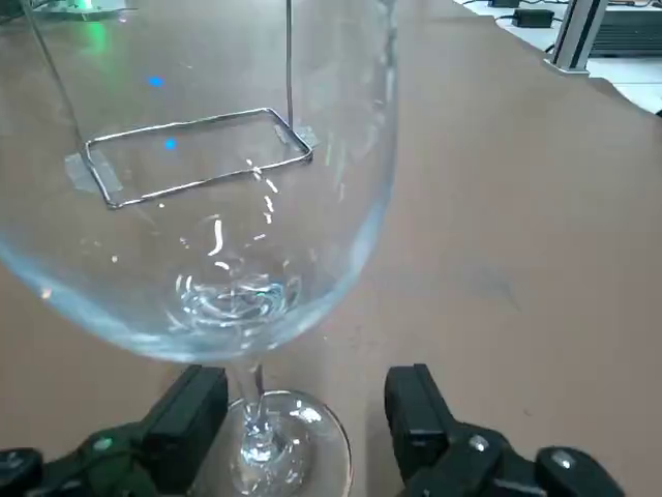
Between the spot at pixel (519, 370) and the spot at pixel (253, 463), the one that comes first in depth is the spot at pixel (253, 463).
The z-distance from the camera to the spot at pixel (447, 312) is 23.9 cm.
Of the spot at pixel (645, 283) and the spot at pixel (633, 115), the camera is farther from the spot at pixel (633, 115).
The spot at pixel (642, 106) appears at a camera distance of 54.3 cm.
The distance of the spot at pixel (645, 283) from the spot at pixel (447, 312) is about 13.9 cm.
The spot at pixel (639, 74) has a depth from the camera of 66.3 cm.
